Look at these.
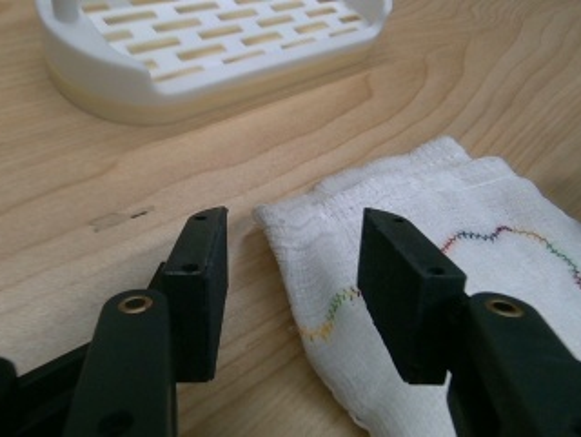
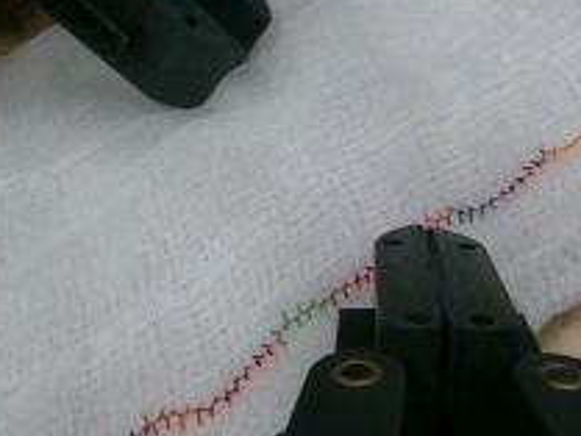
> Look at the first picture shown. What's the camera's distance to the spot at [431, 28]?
258 millimeters
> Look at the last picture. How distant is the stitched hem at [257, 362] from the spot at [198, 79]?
61 millimeters
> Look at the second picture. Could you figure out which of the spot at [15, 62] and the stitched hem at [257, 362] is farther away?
the spot at [15, 62]
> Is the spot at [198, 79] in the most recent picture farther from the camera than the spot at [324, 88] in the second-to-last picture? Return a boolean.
false
